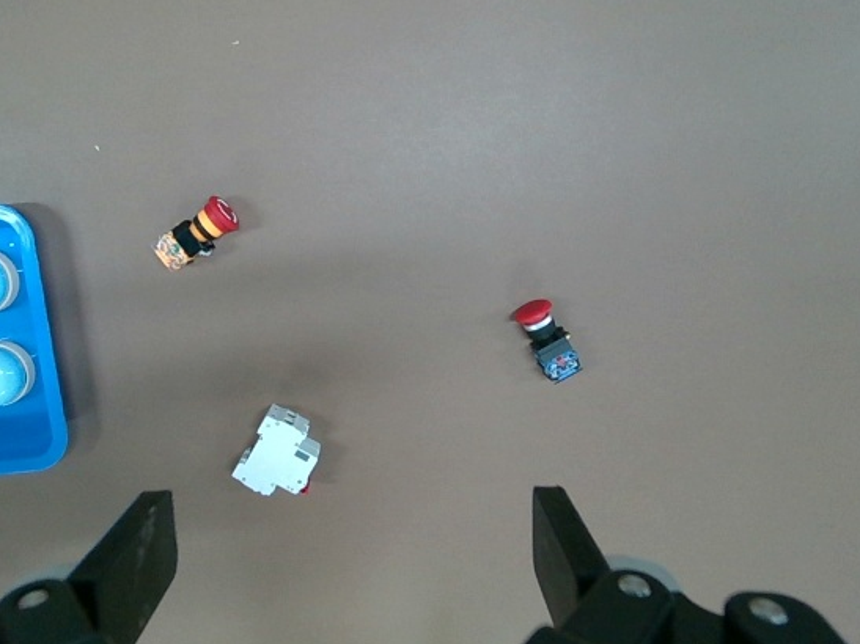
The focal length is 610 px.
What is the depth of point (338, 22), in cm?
57.1
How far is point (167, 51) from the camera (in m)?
0.57
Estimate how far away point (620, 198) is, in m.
0.60
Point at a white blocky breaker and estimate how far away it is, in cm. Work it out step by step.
Pixel: (283, 456)
Opposite edges: (262, 493), (304, 418)
Size in the image = √((304 - 262)² + (493 - 418)²) = 86 px
Actual size ≈ 8.4 cm
Distance = focal length · actual size / size in the image = 610 · 8.4 / 86 = 59.6 cm
